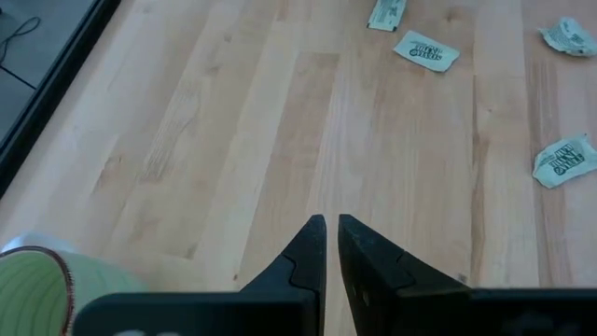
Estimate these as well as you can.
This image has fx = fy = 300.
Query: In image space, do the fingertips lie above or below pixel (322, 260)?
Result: above
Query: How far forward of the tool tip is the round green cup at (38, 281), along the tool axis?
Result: roughly 0.08m
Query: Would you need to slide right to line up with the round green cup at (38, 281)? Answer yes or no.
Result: no
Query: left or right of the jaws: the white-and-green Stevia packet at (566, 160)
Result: right
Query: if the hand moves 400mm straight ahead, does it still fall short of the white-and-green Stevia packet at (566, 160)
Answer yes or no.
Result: no
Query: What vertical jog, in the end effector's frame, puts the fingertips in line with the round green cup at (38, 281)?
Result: down by 0.09m
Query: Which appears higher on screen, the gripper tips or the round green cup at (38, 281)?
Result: the gripper tips
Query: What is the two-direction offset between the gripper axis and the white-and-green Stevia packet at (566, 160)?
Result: right by 0.22m; down by 0.02m
